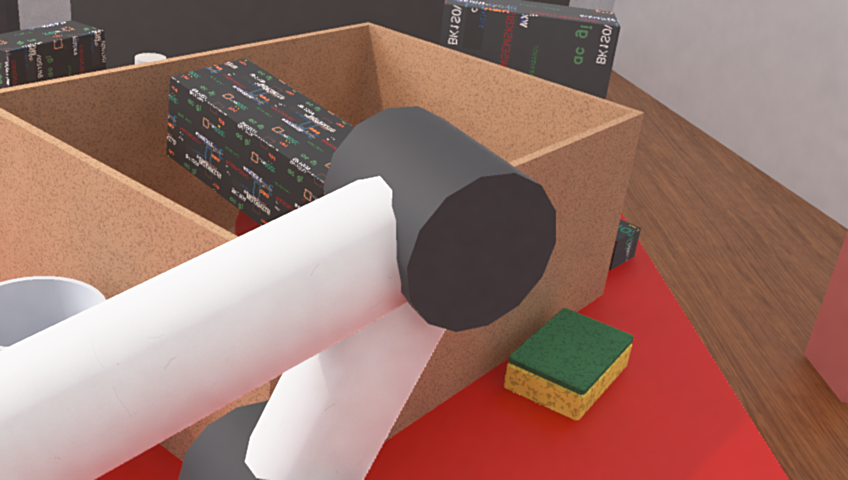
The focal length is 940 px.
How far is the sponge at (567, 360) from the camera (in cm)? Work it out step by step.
Physical size ≈ 7.1 cm
Edge pixels: (525, 341), (612, 381)
Size in pixels = √((612 - 525)² + (381 - 341)²) = 96 px
Distance from the camera = focal length × physical size / size in pixels = 940 × 7.1 / 96 = 69.5 cm
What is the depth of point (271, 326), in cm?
32.4
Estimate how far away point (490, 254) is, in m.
0.359
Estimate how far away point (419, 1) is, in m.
1.277
